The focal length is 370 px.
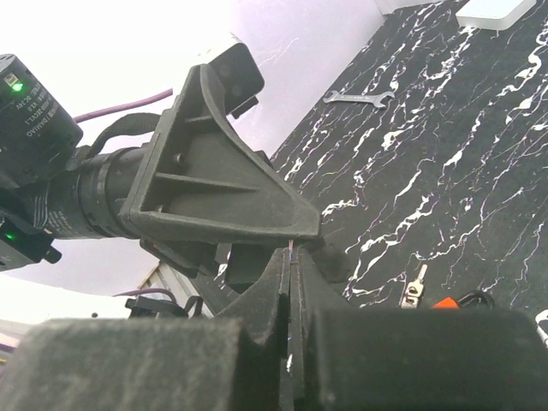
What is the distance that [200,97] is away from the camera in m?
0.21

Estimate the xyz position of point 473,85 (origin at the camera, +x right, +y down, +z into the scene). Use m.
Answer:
(0.295, -0.178, 0.530)

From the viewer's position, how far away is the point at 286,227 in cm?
15.7

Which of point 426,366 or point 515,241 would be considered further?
point 515,241

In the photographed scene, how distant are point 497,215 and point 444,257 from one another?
7.3cm

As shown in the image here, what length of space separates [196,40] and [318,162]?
0.32 meters

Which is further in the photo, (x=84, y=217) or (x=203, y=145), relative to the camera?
(x=84, y=217)

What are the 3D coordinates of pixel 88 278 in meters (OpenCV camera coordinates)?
(-0.358, 0.142, 0.738)

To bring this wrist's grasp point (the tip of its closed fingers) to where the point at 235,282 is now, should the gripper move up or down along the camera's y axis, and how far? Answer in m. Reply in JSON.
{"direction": "down", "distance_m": 0.025}

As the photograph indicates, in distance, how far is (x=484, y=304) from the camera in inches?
13.64

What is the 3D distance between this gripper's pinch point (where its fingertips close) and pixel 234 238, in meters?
0.03

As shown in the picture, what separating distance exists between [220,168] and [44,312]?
1.206ft

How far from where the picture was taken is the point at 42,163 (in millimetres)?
215

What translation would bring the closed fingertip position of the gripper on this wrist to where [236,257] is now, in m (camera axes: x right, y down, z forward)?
(-0.030, 0.011, 0.082)

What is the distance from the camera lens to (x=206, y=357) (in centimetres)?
3.2

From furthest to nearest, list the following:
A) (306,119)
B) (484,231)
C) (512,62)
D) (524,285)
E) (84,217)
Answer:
1. (306,119)
2. (512,62)
3. (484,231)
4. (524,285)
5. (84,217)

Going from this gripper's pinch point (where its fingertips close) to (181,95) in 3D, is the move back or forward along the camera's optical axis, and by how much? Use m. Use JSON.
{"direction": "forward", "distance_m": 0.045}

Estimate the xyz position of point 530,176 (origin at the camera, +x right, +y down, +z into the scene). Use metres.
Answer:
(0.284, -0.032, 0.391)

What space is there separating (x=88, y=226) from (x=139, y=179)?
86mm

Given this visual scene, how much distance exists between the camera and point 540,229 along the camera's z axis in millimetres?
353

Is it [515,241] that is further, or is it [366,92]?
[366,92]

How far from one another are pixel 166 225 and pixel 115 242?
639 mm

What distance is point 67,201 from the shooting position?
0.24m

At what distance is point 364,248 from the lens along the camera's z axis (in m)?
0.48

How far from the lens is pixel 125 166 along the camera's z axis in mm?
224

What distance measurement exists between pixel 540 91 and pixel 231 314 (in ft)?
1.75

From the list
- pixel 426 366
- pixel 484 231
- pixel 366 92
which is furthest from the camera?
pixel 366 92
